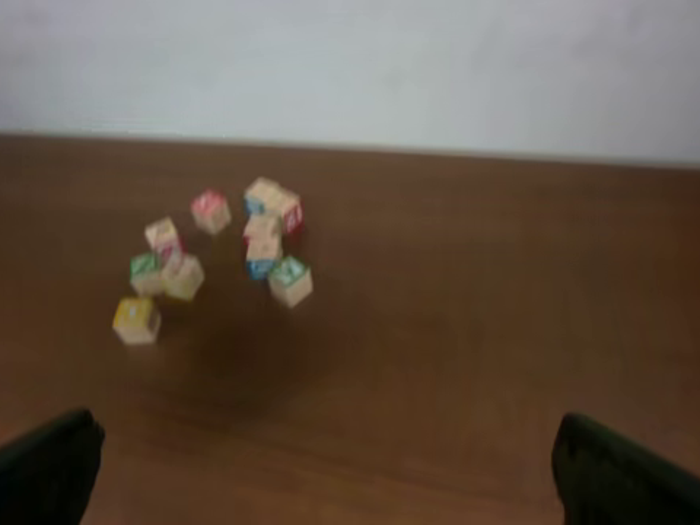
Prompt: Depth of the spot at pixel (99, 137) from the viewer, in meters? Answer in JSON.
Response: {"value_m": 0.70}

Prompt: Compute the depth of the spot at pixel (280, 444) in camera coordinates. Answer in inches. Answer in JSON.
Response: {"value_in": 15}

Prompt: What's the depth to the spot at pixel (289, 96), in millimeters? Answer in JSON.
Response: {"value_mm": 597}

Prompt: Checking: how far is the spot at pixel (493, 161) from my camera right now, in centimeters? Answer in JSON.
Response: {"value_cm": 60}

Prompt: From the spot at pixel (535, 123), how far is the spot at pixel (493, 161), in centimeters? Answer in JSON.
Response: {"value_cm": 6}

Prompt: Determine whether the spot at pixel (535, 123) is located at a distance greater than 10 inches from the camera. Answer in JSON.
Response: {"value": true}

